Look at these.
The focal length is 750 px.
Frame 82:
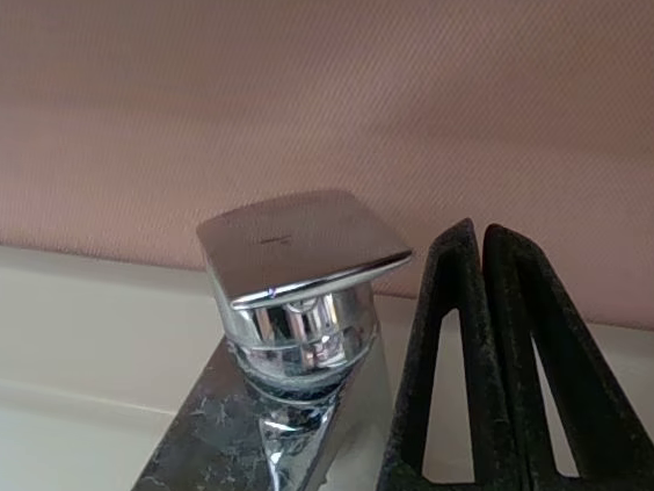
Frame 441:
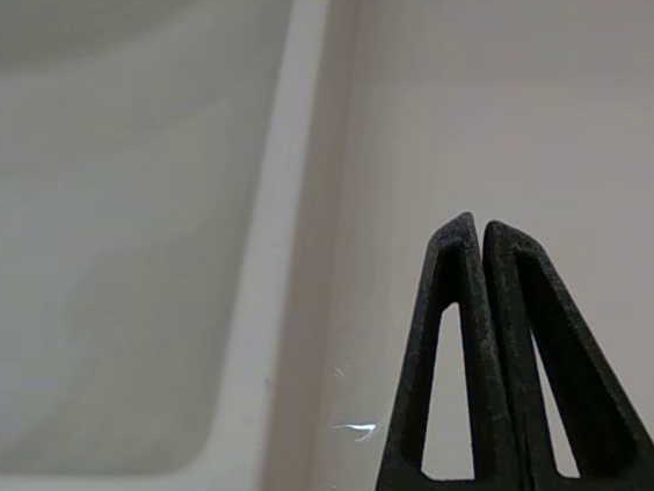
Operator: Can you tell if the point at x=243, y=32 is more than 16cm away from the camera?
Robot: Yes.
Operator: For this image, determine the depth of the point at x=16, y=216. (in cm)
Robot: I'd say 39.1cm.
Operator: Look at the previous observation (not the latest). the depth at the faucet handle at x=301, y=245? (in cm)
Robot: Roughly 19.1cm.
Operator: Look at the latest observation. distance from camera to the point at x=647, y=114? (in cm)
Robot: 32.8cm from the camera.
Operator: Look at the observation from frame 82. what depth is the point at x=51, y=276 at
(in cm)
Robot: I'd say 31.2cm.
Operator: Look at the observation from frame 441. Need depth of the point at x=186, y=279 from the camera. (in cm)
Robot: 32.1cm, roughly.
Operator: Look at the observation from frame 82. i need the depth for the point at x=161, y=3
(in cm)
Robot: That's 23.8cm.
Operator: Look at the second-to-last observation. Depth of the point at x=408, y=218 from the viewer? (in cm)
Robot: Maybe 25.4cm.
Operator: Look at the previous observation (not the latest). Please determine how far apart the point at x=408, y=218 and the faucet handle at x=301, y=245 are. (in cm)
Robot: Around 7.3cm, point to point.
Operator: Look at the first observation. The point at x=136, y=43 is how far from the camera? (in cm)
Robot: 25.1cm from the camera.
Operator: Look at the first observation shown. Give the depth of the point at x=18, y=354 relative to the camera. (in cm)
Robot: The depth is 35.1cm.
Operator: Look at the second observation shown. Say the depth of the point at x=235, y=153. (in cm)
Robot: About 34.2cm.
